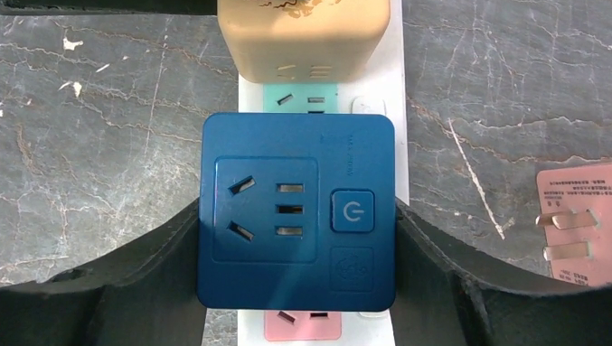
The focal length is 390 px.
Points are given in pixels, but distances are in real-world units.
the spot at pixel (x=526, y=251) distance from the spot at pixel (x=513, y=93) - 85 millimeters
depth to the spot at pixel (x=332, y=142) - 118 millimeters
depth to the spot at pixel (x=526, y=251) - 208 millimeters
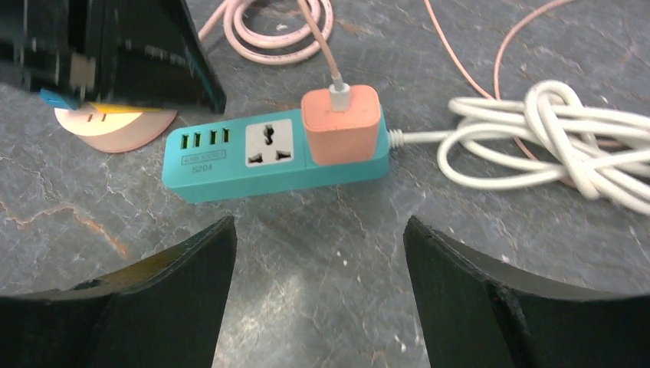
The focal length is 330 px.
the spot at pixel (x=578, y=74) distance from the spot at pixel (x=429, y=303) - 243 millimeters
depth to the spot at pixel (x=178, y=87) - 158 millimeters
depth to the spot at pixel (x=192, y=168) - 230 millimeters
